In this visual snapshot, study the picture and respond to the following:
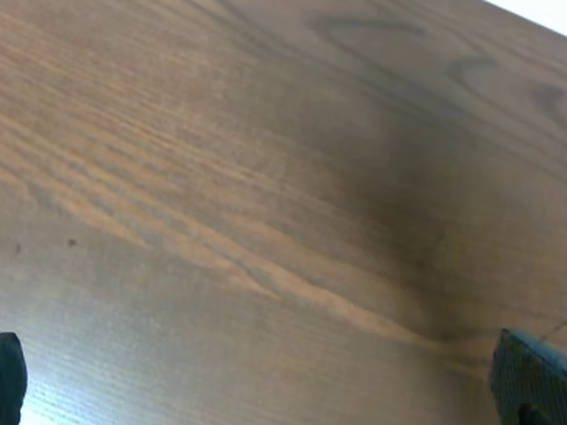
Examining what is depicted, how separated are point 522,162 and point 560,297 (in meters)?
0.122

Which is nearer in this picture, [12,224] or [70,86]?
[12,224]

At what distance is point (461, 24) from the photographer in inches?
18.25

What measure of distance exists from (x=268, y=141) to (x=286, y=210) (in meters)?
0.060

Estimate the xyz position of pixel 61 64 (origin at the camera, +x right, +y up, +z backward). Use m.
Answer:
(-0.181, 0.121, -0.371)

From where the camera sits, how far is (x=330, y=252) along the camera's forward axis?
0.385 m

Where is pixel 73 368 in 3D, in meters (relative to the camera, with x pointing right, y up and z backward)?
(-0.147, -0.110, -0.325)

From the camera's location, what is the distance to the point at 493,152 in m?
0.439

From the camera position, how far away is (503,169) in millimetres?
437

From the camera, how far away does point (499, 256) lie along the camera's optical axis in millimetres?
416

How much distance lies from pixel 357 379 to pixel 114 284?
19.6cm

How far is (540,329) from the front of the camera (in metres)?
0.408

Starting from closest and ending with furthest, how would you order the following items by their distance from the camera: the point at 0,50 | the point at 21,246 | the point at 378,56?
the point at 21,246 → the point at 0,50 → the point at 378,56

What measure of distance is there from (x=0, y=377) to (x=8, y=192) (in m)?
0.302

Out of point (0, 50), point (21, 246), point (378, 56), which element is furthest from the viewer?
point (378, 56)

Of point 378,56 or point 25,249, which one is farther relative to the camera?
point 378,56

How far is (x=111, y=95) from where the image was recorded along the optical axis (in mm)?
375

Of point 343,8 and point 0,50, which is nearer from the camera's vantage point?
point 0,50

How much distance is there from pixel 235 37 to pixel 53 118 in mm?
169

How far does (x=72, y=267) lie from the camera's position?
1.114ft

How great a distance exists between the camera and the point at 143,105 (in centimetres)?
37.8

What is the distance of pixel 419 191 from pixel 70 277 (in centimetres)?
28.9

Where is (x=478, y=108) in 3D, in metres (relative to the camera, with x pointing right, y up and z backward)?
(0.180, 0.097, -0.446)
